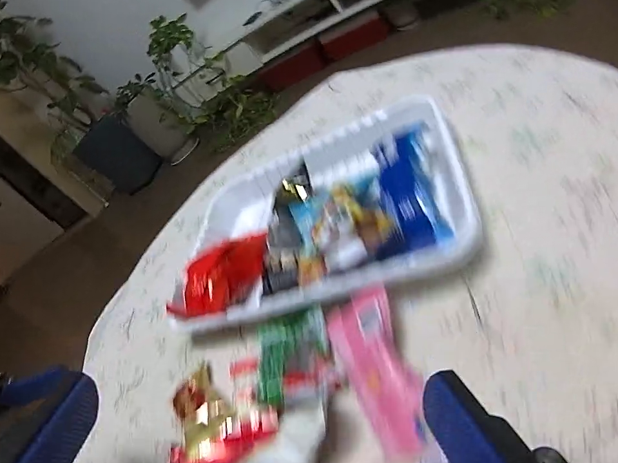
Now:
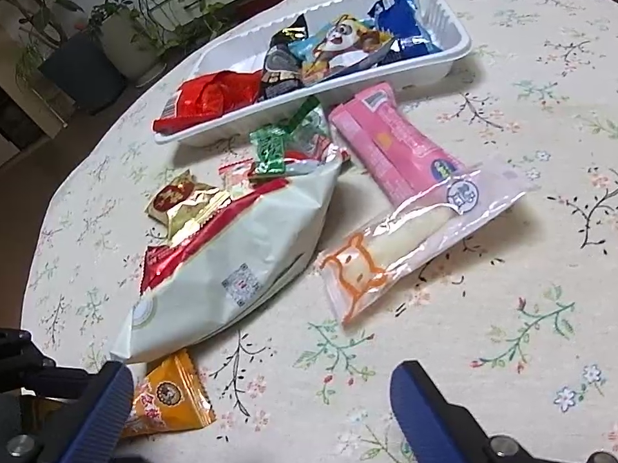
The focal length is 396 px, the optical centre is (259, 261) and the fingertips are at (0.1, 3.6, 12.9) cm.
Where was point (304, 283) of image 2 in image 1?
out of view
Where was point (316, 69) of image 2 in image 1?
[313, 265]
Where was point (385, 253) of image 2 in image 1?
out of view
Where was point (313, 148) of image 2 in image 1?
[312, 366]
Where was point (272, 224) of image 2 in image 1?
out of view
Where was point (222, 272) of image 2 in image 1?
out of view
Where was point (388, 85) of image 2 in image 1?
[383, 294]
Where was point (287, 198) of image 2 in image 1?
[277, 452]
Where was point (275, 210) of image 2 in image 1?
out of view
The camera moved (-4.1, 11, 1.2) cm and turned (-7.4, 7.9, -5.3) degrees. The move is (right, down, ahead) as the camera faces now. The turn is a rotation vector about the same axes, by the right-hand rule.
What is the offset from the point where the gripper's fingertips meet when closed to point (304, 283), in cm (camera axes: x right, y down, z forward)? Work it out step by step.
Match in image 1: out of view, so can't triangulate
Depth ≈ 20.3 cm
Right of the camera = (x - centre x) × depth / focal length = (304 - 259) × 20.3 / 396 = 2.3 cm
Down from the camera = (y - centre y) × depth / focal length = (283 - 261) × 20.3 / 396 = 1.1 cm
From the fingertips = (right, down, depth) - fingertips = (2.3, 1.1, 20.3) - (0.1, 3.6, 12.9) = (2.2, -2.5, 7.4) cm
Between the fingers? no
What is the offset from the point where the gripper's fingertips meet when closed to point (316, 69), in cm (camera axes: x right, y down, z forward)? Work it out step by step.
Match in image 1: (313, 265)
Lens distortion: too large to triangulate
Depth ≈ 25.5 cm
Right of the camera ≈ 4.0 cm
Down from the camera ≈ -13.7 cm
From the fingertips = (right, down, depth) - fingertips = (4.0, -13.7, 25.5) - (0.1, 3.6, 12.9) = (3.9, -17.3, 12.6) cm
Between the fingers? no
